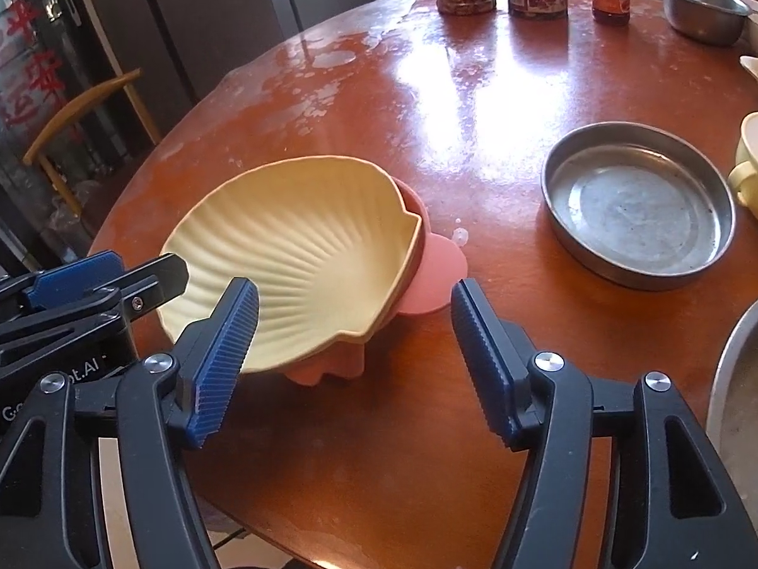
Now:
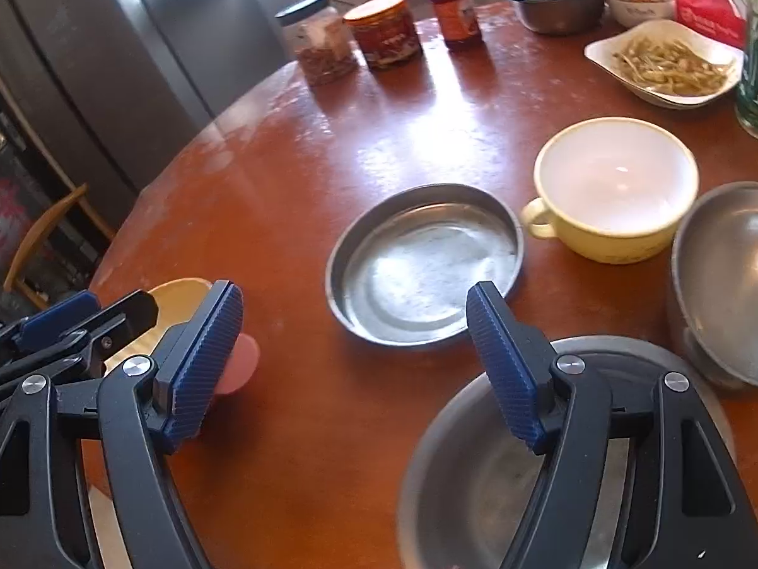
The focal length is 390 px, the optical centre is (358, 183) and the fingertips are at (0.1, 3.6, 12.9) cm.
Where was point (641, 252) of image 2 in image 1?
out of view
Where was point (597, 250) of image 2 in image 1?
out of view
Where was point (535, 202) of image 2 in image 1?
[746, 163]
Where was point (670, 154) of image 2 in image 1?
out of view
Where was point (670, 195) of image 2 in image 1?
out of view
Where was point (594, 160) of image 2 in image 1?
out of view
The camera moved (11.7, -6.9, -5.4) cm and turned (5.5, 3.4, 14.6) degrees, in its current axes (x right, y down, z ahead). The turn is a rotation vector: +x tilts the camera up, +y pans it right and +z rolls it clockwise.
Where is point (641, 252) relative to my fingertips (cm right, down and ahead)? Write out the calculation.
In image 1: out of view, so can't triangulate
Estimated depth ≈ 17.8 cm
Right of the camera ≈ 16.2 cm
Down from the camera ≈ 3.9 cm
From the fingertips = (right, down, depth) − fingertips = (16.2, 3.9, 17.8) − (0.1, 3.6, 12.9) = (16.1, 0.3, 4.9) cm
Would closing now pinch that exact spot? no
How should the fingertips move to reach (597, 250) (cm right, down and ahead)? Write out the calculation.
In image 1: out of view, so can't triangulate
Estimated depth ≈ 19.3 cm
Right of the camera ≈ 13.9 cm
Down from the camera ≈ 3.9 cm
From the fingertips = (right, down, depth) − fingertips = (13.9, 3.9, 19.3) − (0.1, 3.6, 12.9) = (13.8, 0.3, 6.4) cm
Would closing now pinch that exact spot? no
